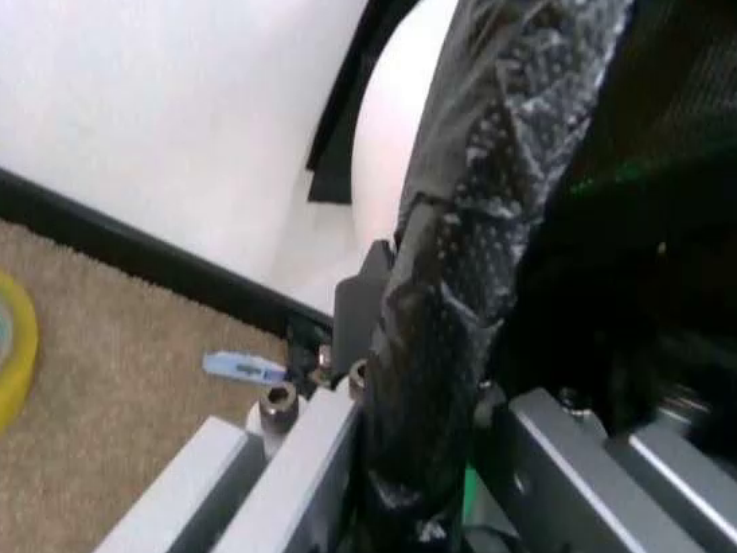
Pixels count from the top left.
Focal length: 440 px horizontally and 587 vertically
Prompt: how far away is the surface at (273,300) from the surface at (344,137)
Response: Just about 22.2cm.

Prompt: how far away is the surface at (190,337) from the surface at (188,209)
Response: Straight line: 11.6cm.

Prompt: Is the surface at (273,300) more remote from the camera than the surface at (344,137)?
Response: Yes

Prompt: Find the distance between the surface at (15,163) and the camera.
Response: It's about 41.4cm away.

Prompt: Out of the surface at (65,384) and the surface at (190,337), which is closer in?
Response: The surface at (65,384) is in front.

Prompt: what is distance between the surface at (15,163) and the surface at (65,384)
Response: Straight line: 17.1cm.

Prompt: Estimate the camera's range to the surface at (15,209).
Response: About 43.2cm.

